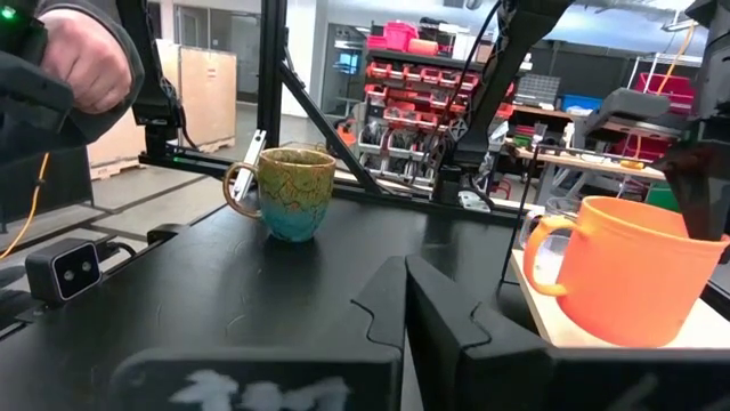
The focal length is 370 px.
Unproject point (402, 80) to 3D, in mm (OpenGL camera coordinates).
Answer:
(211, 762, -2240)

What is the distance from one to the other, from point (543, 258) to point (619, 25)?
4.75 m

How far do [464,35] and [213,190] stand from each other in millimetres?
2456

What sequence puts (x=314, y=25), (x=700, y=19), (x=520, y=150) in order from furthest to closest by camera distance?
(x=314, y=25) → (x=520, y=150) → (x=700, y=19)

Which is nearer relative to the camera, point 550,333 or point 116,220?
point 550,333

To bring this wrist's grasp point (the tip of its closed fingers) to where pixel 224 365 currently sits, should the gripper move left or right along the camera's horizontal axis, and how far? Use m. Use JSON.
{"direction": "left", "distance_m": 0.024}

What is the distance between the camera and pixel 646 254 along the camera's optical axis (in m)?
0.23

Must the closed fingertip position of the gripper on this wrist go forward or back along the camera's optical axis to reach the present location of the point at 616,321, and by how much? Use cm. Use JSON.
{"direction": "forward", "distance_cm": 14.3}

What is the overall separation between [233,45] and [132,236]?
2919mm

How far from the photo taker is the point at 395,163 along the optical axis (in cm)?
235.2

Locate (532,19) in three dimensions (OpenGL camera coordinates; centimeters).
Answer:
(22.2, 25.0, -49.1)

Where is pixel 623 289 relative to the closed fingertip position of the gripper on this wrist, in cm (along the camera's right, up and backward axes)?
(16.0, -3.7, -13.3)

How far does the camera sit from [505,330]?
62 millimetres

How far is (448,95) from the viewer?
223.4 cm

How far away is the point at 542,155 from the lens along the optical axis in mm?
2112

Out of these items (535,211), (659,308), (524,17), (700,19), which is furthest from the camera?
(524,17)

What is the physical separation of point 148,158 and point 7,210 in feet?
6.70

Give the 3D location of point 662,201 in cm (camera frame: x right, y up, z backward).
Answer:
(283.5, 3.8, -349.6)

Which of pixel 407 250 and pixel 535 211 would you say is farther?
pixel 407 250

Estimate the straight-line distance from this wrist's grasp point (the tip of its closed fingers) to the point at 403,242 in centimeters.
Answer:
45.2

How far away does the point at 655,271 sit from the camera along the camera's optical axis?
23.0 cm

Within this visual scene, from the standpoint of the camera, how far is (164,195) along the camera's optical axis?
308.0 cm

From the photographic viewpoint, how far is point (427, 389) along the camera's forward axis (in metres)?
0.08

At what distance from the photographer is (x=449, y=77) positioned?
7.177ft

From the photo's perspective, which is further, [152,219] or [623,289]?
[152,219]

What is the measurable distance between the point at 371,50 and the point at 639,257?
2253 mm

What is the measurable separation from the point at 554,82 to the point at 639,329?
3.77 m
